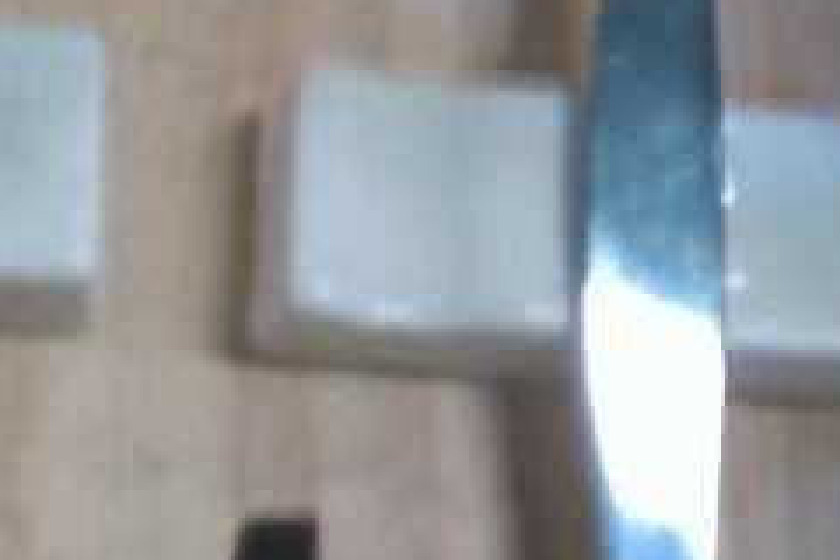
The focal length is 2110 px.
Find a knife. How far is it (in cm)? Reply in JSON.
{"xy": [652, 246], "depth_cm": 24.2}
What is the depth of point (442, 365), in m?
0.246
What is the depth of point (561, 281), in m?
0.241
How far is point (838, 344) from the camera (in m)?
0.249
